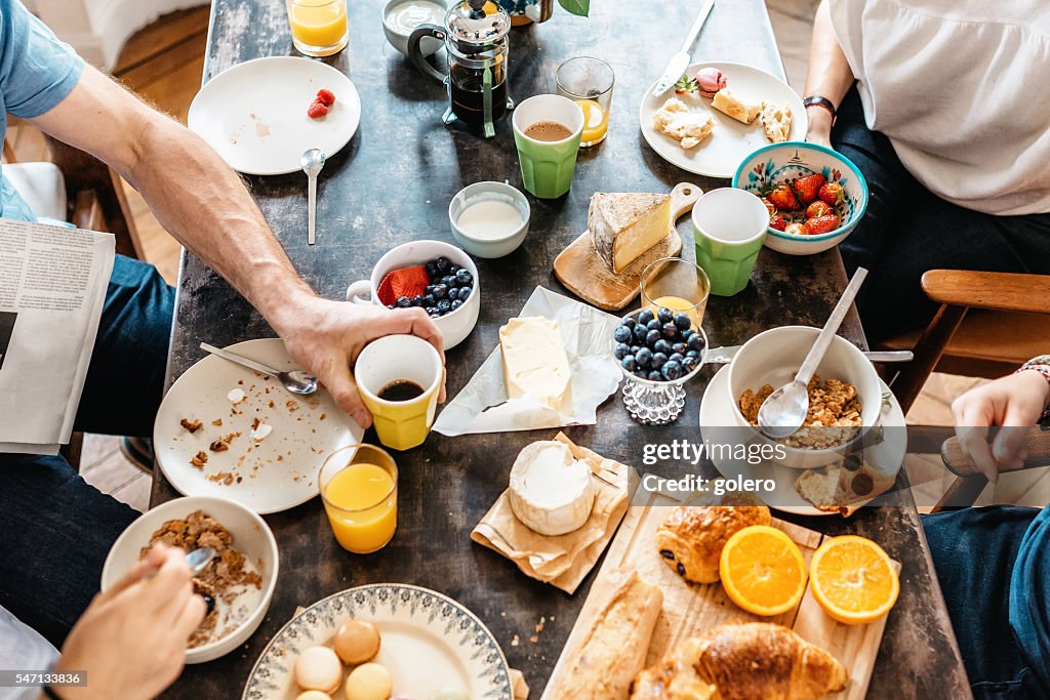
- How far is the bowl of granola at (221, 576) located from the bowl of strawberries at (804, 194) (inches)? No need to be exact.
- 29 in.
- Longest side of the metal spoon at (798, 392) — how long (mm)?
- 184 mm.
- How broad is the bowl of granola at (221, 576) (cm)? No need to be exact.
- 14 cm.
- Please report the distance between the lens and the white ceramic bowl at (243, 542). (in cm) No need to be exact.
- 118 cm.
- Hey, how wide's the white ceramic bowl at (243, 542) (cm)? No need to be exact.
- 15 cm.
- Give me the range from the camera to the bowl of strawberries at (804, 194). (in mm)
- 1457 mm.
